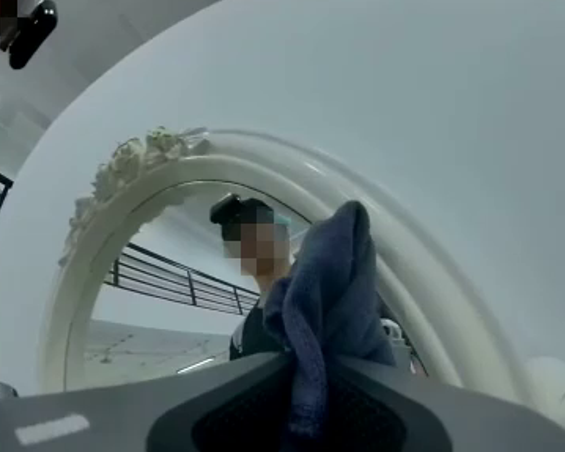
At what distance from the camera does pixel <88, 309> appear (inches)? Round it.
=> Looks like 12 inches.
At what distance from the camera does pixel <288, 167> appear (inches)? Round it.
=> Looks like 7 inches.
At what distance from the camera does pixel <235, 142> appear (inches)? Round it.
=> Looks like 9 inches.
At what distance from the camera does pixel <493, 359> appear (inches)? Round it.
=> Looks like 3 inches.
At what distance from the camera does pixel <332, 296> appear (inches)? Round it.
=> Looks like 4 inches.
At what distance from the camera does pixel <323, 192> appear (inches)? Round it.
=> Looks like 6 inches.
